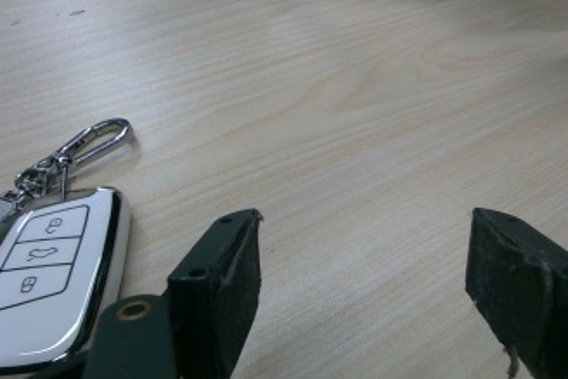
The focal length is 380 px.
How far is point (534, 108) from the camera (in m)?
0.22
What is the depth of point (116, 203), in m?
0.14
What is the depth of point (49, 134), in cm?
17.3
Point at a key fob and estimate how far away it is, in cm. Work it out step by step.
Position in the image: (42, 270)
Endpoints: (0, 372), (106, 190)
Span in the image = sqrt((106 - 0)**2 + (372 - 190)**2) = 211 px
Real span ~ 6.4 cm
Distance = focal length * real span / span in the image = 380 * 6.4 / 211 = 11.5 cm
